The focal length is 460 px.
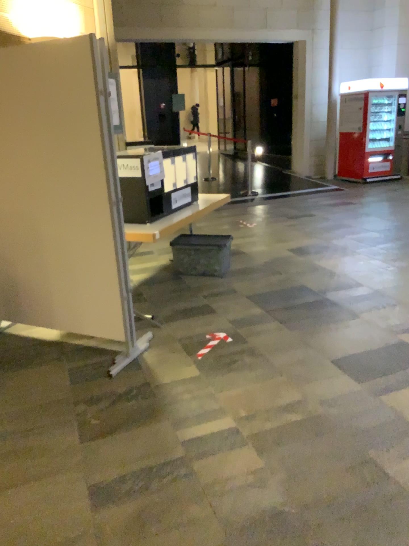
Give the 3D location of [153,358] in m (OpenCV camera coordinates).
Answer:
(-0.33, 0.60, 3.02)

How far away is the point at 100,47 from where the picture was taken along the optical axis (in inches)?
98.9

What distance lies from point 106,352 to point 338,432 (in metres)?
1.63

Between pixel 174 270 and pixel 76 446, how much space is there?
2.56 meters

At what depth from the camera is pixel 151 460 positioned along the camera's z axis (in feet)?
6.89

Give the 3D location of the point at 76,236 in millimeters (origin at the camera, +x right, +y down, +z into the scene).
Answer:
(-800, -190, 2869)

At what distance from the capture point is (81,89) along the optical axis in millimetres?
2537

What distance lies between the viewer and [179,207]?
13.0 ft

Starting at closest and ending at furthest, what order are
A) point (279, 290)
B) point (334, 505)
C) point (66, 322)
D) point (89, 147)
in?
point (334, 505) → point (89, 147) → point (66, 322) → point (279, 290)

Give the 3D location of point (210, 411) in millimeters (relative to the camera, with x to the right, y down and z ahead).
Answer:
(39, 770, 2428)

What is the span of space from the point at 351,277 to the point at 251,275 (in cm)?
93

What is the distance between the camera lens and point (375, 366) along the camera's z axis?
9.07ft

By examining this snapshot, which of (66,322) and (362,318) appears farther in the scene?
(362,318)

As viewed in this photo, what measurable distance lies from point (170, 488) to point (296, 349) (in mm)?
1374

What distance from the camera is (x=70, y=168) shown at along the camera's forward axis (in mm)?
2732

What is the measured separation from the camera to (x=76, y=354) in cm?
311

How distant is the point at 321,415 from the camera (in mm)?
2336

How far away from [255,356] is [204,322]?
66 centimetres

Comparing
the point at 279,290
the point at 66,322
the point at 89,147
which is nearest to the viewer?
the point at 89,147

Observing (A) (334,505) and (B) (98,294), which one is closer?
(A) (334,505)

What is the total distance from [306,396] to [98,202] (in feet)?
5.39

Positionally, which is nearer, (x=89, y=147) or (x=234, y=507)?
(x=234, y=507)

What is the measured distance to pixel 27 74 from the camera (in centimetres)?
267
